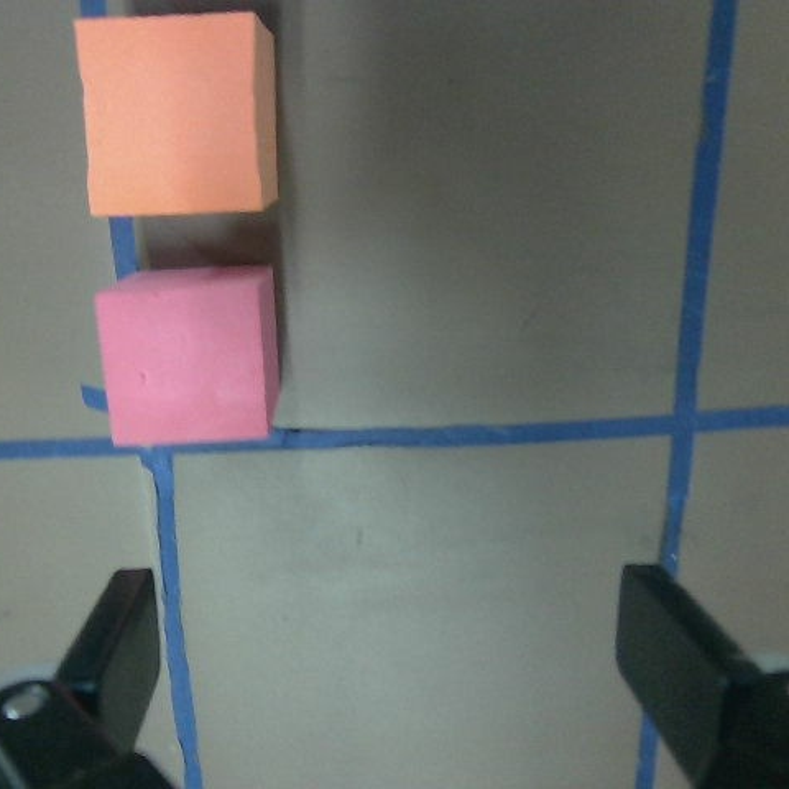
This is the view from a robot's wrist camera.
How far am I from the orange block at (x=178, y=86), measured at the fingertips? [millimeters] It measures 175 millimeters.
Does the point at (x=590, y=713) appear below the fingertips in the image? Yes.
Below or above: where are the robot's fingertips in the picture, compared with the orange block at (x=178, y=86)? The robot's fingertips appear below the orange block at (x=178, y=86) in the picture.
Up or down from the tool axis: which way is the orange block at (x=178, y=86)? Move up.
